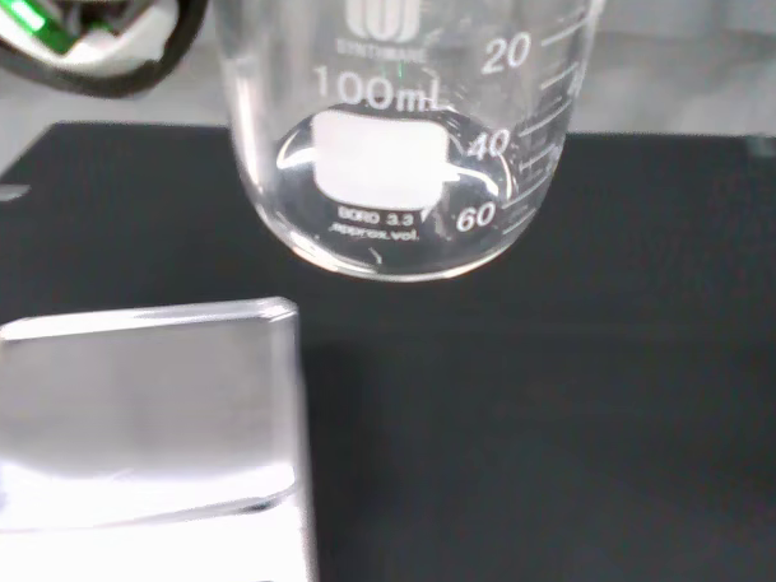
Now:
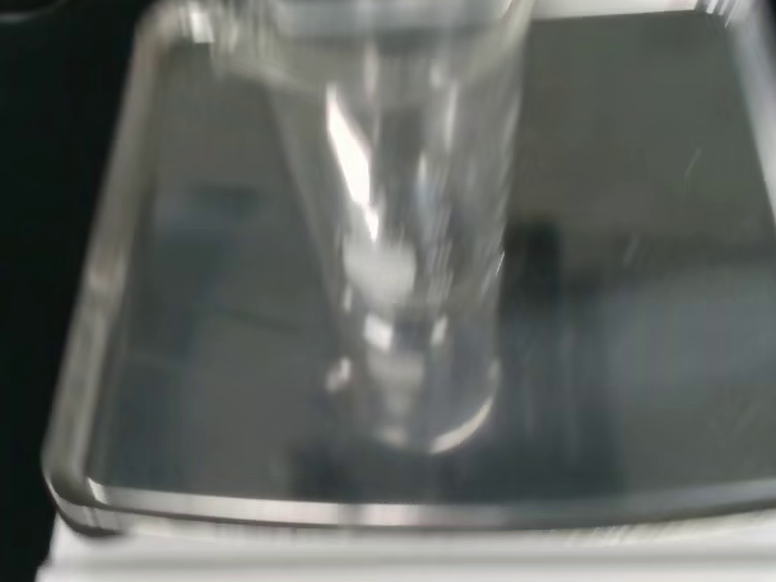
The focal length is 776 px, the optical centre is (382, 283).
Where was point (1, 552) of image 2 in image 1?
out of view
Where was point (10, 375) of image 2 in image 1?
out of view
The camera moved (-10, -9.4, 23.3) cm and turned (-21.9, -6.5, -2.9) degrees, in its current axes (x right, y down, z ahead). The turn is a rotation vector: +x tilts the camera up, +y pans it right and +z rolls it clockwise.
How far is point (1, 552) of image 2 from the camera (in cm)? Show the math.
Match in image 1: out of view, so can't triangulate
Depth by eye ≈ 20.2 cm
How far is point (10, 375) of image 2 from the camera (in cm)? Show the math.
Match in image 1: out of view, so can't triangulate
Depth by eye ≈ 22.3 cm
